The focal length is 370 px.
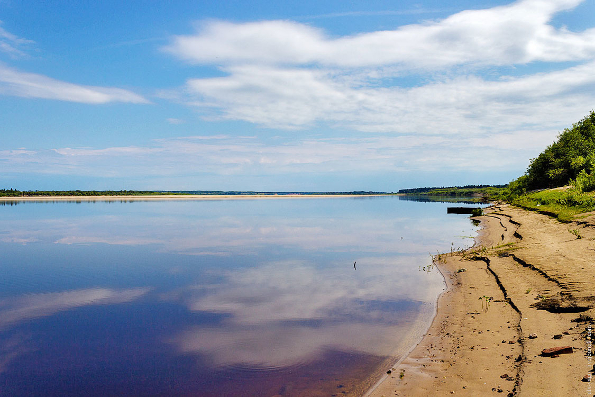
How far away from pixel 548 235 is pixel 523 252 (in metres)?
5.88

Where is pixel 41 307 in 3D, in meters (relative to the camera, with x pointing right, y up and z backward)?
(-9.20, -3.93, -13.28)

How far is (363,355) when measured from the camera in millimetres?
9398

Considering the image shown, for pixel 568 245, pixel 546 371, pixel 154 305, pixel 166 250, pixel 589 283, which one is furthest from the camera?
pixel 166 250

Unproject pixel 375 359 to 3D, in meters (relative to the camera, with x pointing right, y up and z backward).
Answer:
(1.94, -3.99, -9.16)

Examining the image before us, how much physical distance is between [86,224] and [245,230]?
21327 millimetres

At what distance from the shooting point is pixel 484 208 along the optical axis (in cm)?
6750

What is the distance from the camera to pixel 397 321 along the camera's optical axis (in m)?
11.7

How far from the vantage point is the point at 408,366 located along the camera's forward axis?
862 cm

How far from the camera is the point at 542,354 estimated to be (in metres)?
7.61

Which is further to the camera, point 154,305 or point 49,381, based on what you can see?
point 154,305

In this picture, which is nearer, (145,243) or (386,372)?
(386,372)

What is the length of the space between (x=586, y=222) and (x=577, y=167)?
37.6 metres

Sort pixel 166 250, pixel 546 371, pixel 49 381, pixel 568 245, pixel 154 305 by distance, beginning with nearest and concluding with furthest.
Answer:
pixel 546 371, pixel 49 381, pixel 154 305, pixel 568 245, pixel 166 250

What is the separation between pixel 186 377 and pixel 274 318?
13.3 ft

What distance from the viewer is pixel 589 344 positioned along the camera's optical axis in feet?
25.1

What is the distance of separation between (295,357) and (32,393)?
5789 millimetres

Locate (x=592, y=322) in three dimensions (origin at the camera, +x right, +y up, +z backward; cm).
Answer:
(689, -288, -862)

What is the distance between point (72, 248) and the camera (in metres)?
26.4

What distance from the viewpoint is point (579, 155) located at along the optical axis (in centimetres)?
5659

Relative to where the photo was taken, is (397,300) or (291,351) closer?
(291,351)

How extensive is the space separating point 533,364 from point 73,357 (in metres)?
10.6

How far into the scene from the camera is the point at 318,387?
7.93 meters
